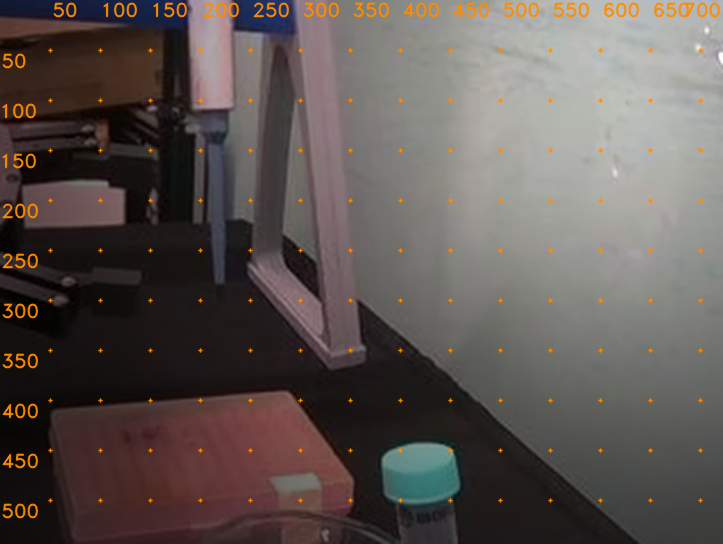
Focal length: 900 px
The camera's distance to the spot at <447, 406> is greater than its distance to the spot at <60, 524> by 0.165 m.
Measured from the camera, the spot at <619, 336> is 0.832 m away.
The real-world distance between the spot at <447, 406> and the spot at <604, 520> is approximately 0.126 m.
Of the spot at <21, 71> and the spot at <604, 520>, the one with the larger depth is the spot at <21, 71>.
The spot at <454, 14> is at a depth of 1.034 m.
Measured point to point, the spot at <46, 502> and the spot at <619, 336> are 0.574 m apart.
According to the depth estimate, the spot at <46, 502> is 0.405 m from the camera.
